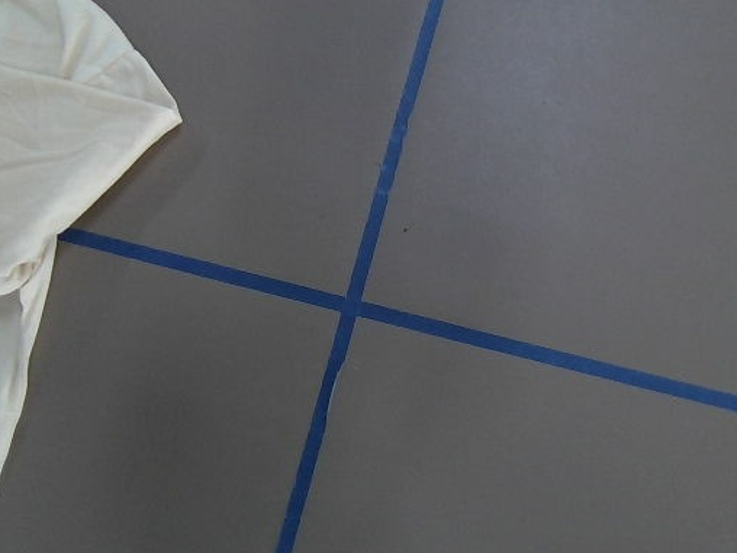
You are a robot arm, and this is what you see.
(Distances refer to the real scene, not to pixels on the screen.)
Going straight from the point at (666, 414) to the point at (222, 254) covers 298 millimetres.
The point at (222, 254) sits 435 millimetres from the camera.
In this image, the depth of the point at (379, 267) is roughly 431 millimetres.
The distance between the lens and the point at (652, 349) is 420 millimetres.
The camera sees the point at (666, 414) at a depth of 413 millimetres.
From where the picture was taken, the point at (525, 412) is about 415 millimetres away.
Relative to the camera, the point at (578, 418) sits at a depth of 414 millimetres.
